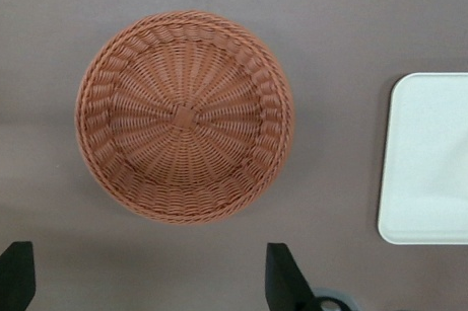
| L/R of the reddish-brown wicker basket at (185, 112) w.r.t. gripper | right |
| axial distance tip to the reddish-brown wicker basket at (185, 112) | 16.1 inches |
